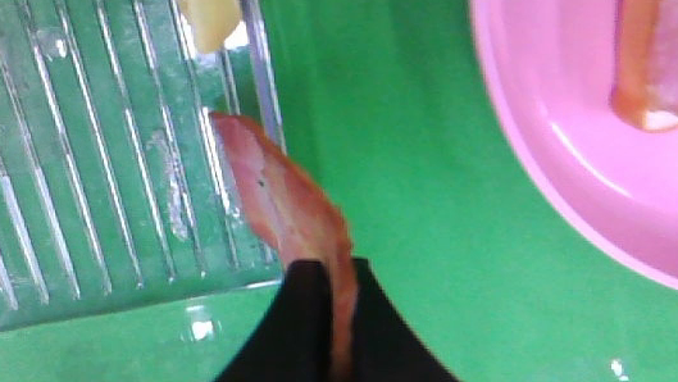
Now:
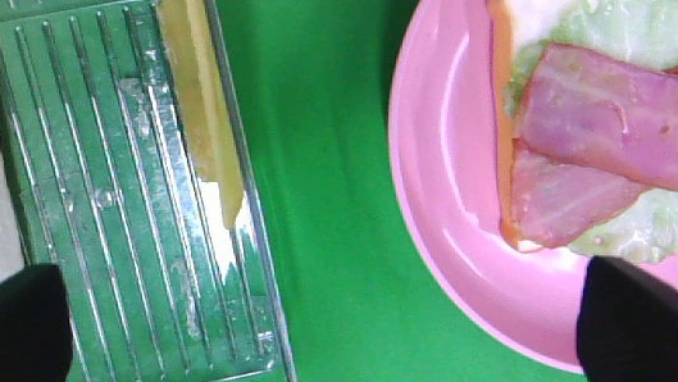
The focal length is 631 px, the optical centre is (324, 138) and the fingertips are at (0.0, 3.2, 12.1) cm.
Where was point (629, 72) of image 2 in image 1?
out of view
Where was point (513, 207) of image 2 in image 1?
[649, 61]
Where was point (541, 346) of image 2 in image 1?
[664, 263]
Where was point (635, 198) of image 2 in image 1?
out of view
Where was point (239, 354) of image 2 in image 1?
[239, 260]
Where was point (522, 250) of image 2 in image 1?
[649, 128]
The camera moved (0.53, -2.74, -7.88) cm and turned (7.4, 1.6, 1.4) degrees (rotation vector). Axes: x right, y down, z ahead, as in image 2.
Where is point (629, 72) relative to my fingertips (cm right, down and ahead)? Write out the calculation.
In image 1: out of view, so can't triangulate
Depth ≈ 24.9 cm
Right of the camera = (x − centre x) × depth ÷ focal length = (629 − 324) × 24.9 ÷ 631 = 12.0 cm
Down from the camera = (y − centre y) × depth ÷ focal length = (72 − 138) × 24.9 ÷ 631 = -2.6 cm
From the fingertips = (right, down, depth) − fingertips = (12.0, -2.6, 24.9) − (0.0, 3.2, 12.1) = (12.0, -5.8, 12.8) cm
Would closing now pinch that exact spot? no
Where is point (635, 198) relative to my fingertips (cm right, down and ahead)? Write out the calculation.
In image 1: out of view, so can't triangulate
Depth ≈ 25.7 cm
Right of the camera ≈ 12.5 cm
Down from the camera ≈ 2.4 cm
From the fingertips = (right, down, depth) − fingertips = (12.5, 2.4, 25.7) − (0.0, 3.2, 12.1) = (12.5, -0.8, 13.6) cm
Would closing now pinch that exact spot? no
